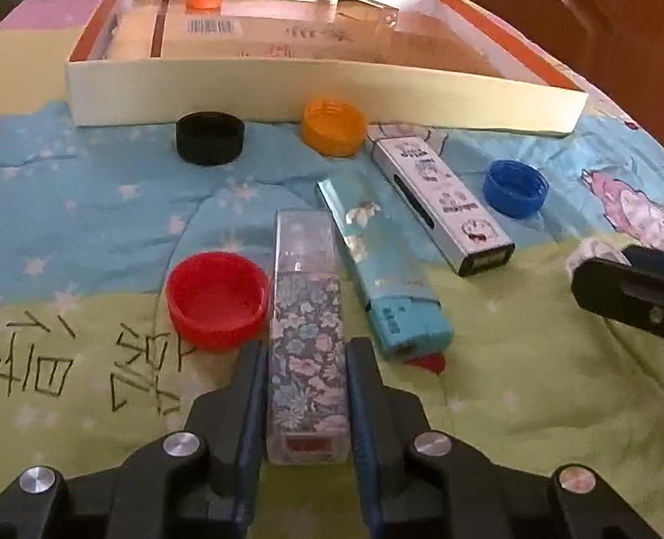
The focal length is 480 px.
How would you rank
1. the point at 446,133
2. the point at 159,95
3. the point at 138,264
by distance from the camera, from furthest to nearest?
the point at 446,133, the point at 159,95, the point at 138,264

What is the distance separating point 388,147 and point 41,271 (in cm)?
15.2

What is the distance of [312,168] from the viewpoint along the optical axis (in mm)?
203

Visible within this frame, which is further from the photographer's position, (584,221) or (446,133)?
(446,133)

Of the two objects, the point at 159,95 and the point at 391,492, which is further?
the point at 159,95

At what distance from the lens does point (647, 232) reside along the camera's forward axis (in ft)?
0.731

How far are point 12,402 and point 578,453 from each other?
16.5 centimetres

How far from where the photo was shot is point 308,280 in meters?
0.131

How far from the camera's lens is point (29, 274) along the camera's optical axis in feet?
0.438

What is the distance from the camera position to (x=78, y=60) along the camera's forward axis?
0.627 feet

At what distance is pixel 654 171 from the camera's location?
0.935 feet

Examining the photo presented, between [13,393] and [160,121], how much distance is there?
0.145 m

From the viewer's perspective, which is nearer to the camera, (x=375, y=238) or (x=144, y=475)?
(x=144, y=475)

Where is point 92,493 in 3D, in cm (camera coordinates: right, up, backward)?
(-4.0, -3.9, -6.7)

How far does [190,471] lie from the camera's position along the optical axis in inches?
2.87

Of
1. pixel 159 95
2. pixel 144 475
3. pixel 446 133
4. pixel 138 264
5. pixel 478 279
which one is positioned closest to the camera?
pixel 144 475

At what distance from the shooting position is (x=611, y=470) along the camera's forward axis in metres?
0.124

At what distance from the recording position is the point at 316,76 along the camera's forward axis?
0.211 metres

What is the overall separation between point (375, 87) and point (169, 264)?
5.40 inches

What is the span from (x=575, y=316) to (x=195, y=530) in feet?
0.512

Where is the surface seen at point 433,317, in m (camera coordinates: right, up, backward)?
(0.031, -0.015, -0.143)

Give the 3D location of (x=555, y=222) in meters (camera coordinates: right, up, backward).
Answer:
(0.106, 0.020, -0.207)

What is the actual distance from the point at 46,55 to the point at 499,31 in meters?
0.338
